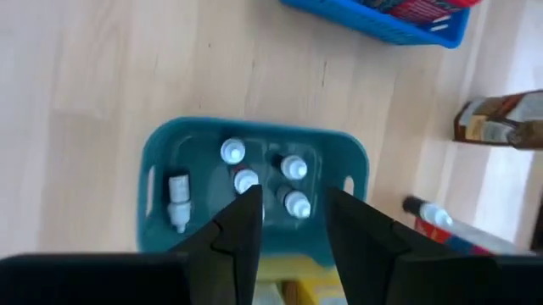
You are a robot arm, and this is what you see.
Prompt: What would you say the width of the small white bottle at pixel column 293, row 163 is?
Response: 2.1 cm

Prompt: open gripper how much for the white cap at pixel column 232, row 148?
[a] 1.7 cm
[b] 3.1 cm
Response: [a] 1.7 cm

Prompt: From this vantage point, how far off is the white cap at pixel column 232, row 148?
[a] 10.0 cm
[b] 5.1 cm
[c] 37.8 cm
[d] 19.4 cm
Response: [d] 19.4 cm

